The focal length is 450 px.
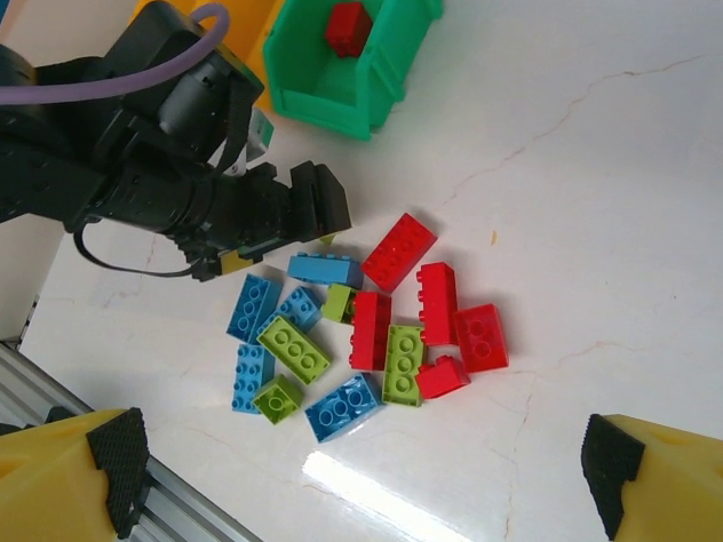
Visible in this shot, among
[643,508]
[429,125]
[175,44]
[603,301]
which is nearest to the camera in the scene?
[643,508]

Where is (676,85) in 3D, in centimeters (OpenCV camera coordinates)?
(23.3, -13.8, 33.1)

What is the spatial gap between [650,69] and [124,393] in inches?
24.01

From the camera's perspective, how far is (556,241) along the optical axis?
13.61 inches

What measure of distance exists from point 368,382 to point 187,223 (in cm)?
18.8

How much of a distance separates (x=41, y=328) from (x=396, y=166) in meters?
0.554

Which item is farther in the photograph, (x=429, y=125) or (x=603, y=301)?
(x=429, y=125)

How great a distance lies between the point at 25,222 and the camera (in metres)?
0.673

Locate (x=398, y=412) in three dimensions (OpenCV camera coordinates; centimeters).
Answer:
(3.1, 11.7, 37.3)

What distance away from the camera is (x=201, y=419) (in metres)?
0.464

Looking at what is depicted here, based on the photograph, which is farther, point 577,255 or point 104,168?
point 577,255

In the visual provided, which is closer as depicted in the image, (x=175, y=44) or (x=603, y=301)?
(x=175, y=44)

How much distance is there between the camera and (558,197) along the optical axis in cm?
35.2

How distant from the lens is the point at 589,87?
359 millimetres

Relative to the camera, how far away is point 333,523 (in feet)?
1.239

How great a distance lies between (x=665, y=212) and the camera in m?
0.317

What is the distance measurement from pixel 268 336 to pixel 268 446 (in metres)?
0.107

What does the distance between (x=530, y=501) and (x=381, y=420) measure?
126 millimetres

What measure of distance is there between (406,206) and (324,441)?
21.8cm

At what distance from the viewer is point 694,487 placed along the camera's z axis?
0.212ft

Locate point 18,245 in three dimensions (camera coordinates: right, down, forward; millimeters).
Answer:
(-521, -39, 673)

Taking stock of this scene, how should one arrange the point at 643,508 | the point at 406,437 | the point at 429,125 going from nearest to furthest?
the point at 643,508
the point at 406,437
the point at 429,125

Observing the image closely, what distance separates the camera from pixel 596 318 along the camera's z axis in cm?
32.3
